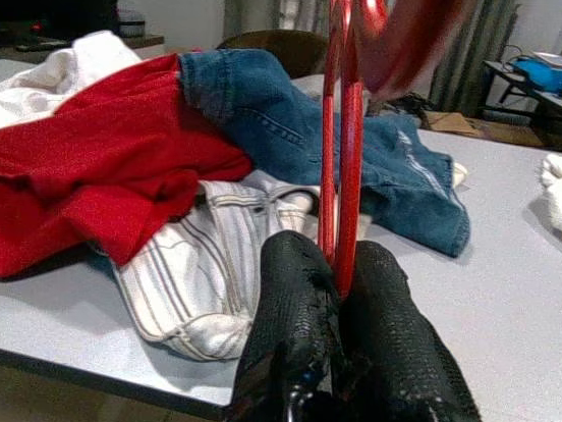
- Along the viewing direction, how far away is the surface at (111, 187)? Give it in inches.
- approx. 13 inches
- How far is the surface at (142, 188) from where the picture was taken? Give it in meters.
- approx. 0.33 meters
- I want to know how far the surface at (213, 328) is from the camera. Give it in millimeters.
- approx. 243 millimeters
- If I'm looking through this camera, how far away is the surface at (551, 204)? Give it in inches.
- approx. 19 inches
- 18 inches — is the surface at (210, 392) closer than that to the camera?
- yes
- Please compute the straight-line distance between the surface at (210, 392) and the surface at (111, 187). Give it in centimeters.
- approx. 18 centimeters
